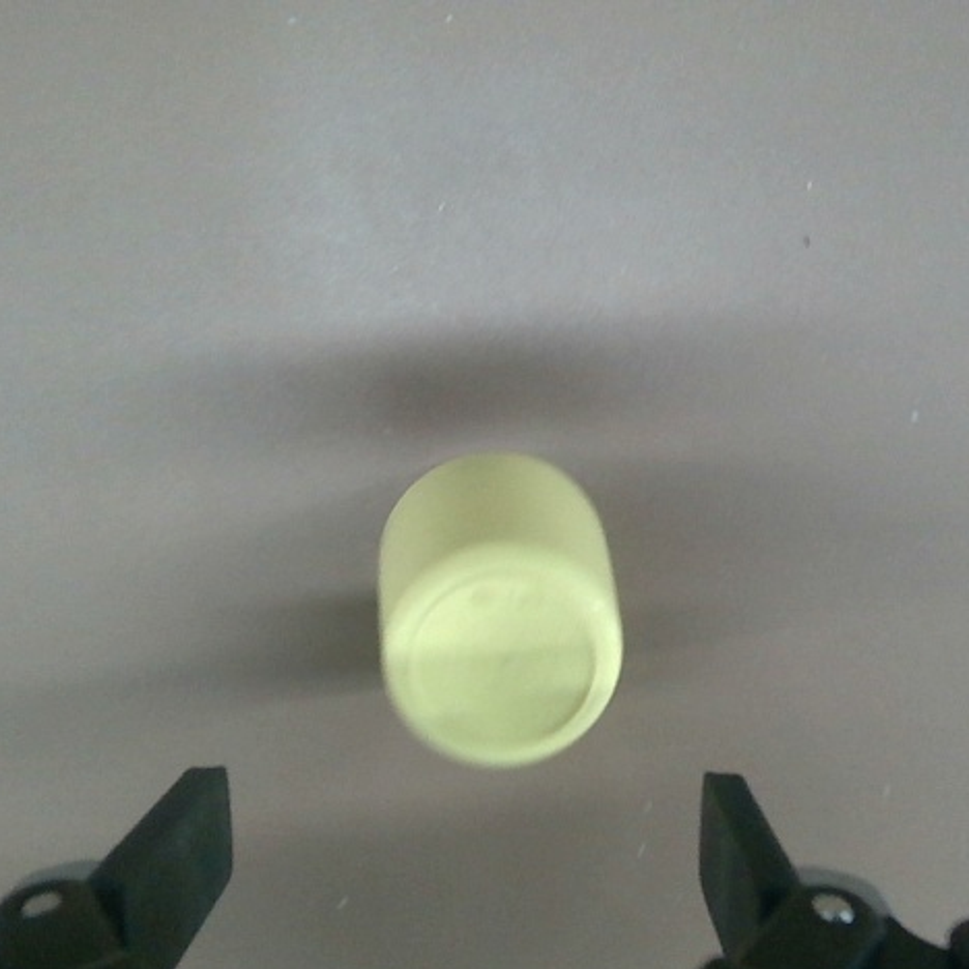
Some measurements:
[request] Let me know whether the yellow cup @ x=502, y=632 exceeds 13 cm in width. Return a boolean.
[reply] False
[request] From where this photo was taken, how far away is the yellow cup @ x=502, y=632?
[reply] I'd say 18.4 cm.
